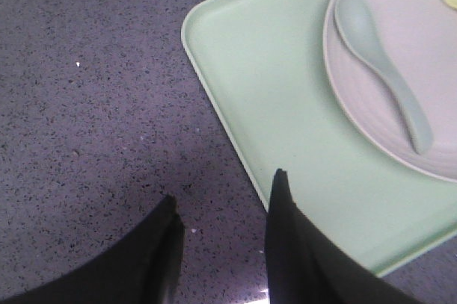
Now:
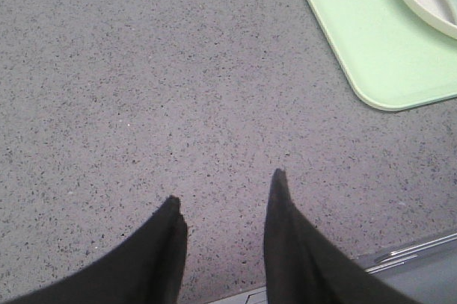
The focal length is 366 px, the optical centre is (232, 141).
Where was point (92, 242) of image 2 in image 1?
out of view
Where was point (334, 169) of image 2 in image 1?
out of view
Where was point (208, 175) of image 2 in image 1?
out of view
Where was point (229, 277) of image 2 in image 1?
out of view
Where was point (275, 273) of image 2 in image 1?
on the gripper
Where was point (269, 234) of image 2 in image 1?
on the gripper
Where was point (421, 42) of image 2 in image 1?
[370, 170]
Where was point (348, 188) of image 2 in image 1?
out of view
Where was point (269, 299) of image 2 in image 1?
on the gripper
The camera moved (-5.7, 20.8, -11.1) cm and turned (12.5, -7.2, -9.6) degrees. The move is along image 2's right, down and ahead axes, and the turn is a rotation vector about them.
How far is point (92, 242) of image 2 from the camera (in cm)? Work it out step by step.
Same point in image 1: out of view, so can't triangulate
Depth ~ 29.1 cm
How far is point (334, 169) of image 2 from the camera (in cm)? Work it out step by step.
Same point in image 1: out of view, so can't triangulate
Depth ~ 31.7 cm
